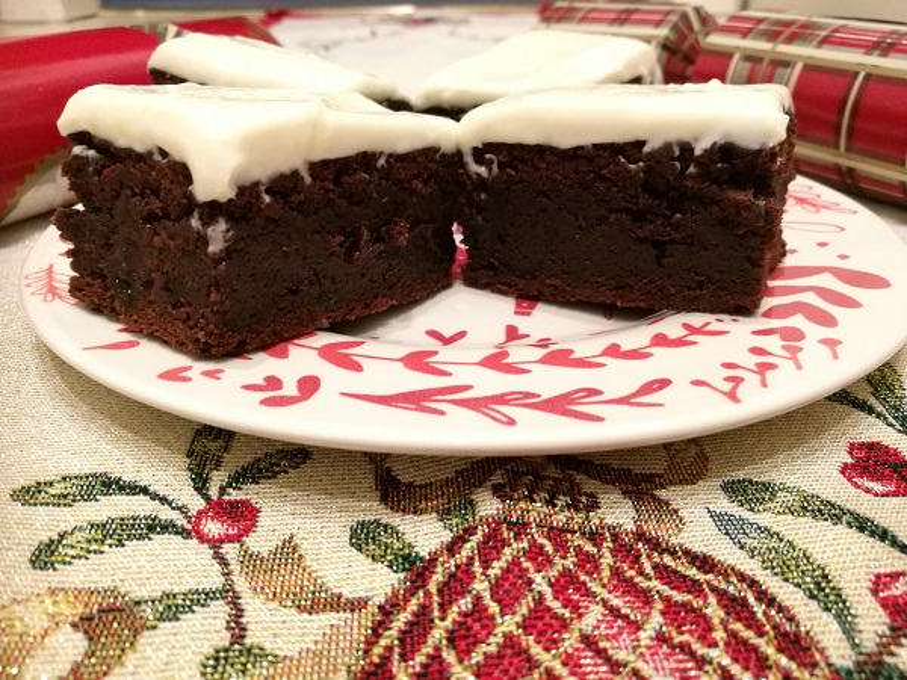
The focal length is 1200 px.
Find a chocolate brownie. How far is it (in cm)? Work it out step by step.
Position in the image: (254, 212)
Edges: (58, 212), (460, 212)
Size in pixels = 460 - 58 = 402 px
True size ~ 7.8 cm
Distance = focal length * true size / size in pixels = 1200 * 7.8 / 402 = 23.3 cm
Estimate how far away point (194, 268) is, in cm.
22.4
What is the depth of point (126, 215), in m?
0.233
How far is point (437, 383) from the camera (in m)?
0.207
